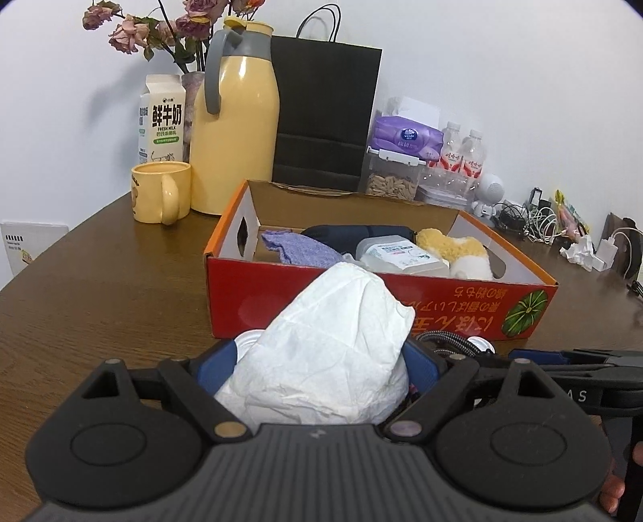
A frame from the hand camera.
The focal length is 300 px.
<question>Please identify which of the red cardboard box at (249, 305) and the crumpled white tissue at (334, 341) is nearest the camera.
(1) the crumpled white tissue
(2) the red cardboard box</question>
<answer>(1) the crumpled white tissue</answer>
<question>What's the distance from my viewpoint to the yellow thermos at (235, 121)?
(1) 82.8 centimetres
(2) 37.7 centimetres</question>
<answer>(2) 37.7 centimetres</answer>
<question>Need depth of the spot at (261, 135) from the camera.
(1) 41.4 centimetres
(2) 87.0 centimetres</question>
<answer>(1) 41.4 centimetres</answer>
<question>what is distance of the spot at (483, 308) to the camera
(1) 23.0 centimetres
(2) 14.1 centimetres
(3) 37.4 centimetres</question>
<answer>(1) 23.0 centimetres</answer>
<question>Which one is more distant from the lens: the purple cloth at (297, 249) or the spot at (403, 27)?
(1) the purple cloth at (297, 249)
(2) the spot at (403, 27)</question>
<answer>(2) the spot at (403, 27)</answer>
